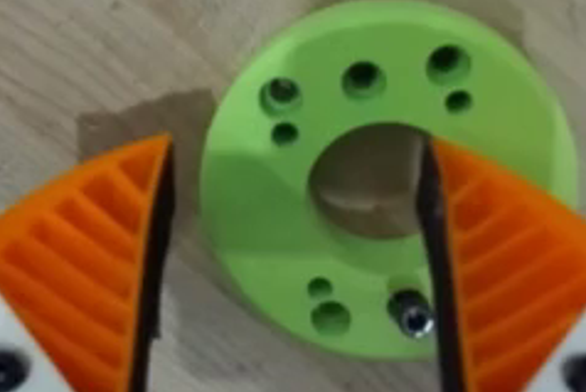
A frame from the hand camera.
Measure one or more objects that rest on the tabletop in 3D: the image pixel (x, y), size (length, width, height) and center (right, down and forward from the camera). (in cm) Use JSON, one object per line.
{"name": "green plastic ring", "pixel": [439, 72], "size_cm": [8.5, 7.6, 2.0], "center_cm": [1.9, -0.7, 21.7]}

